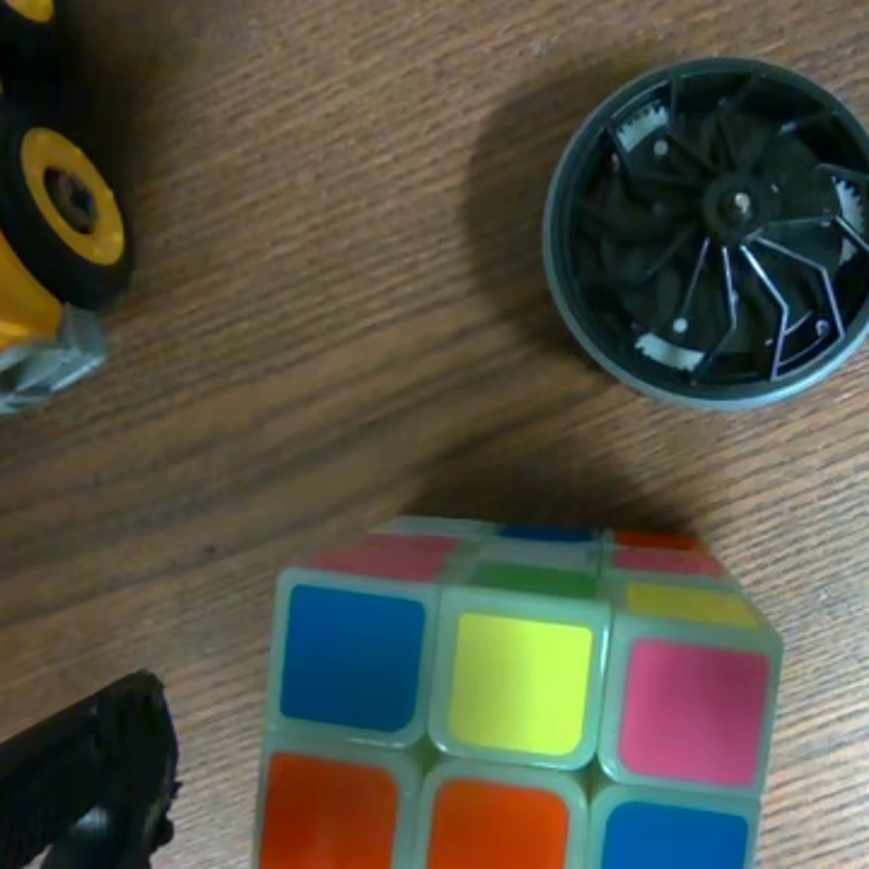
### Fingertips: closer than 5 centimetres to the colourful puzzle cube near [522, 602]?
yes

